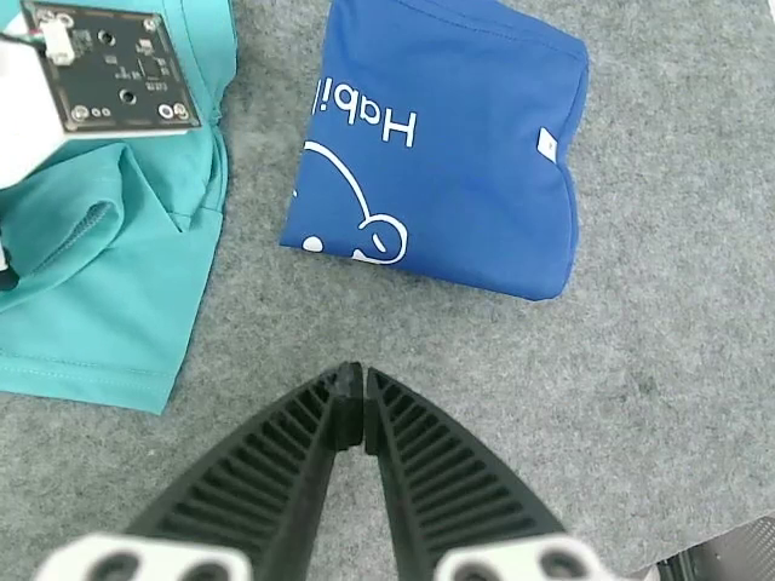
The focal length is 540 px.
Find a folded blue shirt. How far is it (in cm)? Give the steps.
Location: (447, 157)
Edges: (312, 107), (566, 161)
Span in pixels = √((566 - 312)² + (161 - 107)²) = 260 px
Real span ≈ 14.3 cm
Distance from the camera = focal length × real span / span in pixels = 540 × 14.3 / 260 = 29.7 cm
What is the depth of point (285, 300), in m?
0.281
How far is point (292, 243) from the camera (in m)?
0.274
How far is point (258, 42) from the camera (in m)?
0.293
